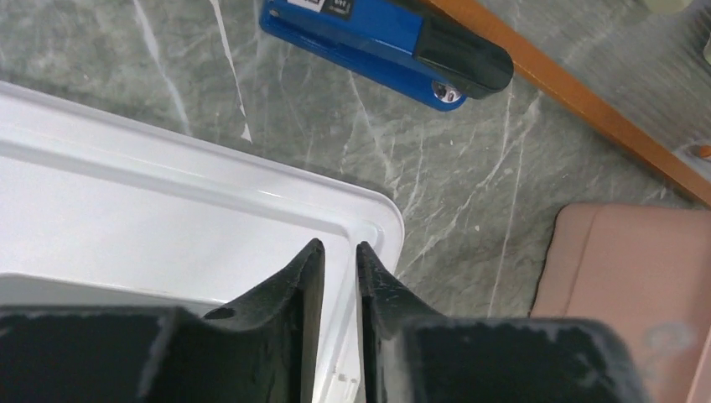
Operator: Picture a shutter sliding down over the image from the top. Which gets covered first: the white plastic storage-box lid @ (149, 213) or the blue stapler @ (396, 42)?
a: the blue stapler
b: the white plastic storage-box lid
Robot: a: the blue stapler
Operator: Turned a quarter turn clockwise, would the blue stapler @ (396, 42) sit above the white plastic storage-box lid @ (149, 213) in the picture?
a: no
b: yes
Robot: a: no
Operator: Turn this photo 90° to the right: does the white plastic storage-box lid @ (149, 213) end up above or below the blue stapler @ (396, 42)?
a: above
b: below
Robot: a: above
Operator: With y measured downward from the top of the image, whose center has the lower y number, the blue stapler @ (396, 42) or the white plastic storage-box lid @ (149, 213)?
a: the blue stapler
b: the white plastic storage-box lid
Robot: a: the blue stapler
